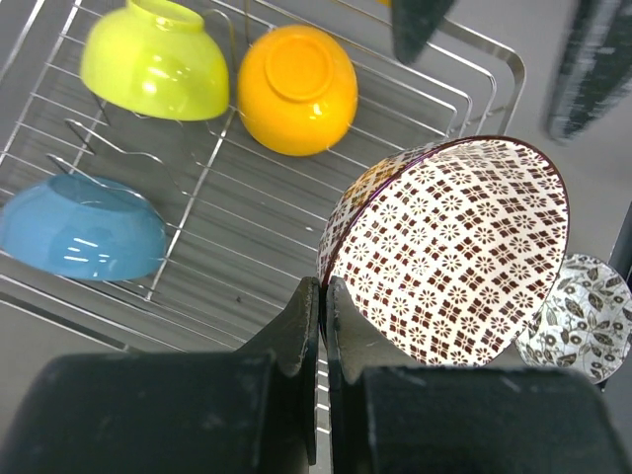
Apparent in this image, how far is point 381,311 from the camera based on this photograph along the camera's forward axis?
0.180 metres

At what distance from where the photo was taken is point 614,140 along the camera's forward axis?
40.4 centimetres

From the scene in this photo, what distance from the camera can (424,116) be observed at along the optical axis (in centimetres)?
38.9

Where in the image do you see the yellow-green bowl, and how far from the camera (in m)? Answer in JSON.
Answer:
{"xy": [158, 64], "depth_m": 0.266}

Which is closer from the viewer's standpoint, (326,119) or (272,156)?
(326,119)

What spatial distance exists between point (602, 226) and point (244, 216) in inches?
14.57

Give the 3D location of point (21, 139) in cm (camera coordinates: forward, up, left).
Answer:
(35.7, 9.2, 28.1)

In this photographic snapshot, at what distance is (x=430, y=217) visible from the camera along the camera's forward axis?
18.0 centimetres

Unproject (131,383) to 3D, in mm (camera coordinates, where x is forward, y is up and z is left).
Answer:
(33, -13, 16)

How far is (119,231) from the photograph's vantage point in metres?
0.280

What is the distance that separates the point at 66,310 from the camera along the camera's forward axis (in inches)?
14.12

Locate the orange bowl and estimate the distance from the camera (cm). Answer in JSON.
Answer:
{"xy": [297, 89], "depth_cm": 30.1}

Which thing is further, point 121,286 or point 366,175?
point 121,286

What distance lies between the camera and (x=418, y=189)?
0.555ft

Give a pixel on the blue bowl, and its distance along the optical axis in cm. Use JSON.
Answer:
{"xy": [84, 228], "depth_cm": 26.8}

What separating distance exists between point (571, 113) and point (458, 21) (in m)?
0.352

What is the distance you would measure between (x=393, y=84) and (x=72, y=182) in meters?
0.301

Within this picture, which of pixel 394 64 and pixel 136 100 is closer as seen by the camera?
pixel 136 100

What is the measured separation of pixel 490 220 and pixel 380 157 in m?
0.219

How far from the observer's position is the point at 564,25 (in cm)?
40.5
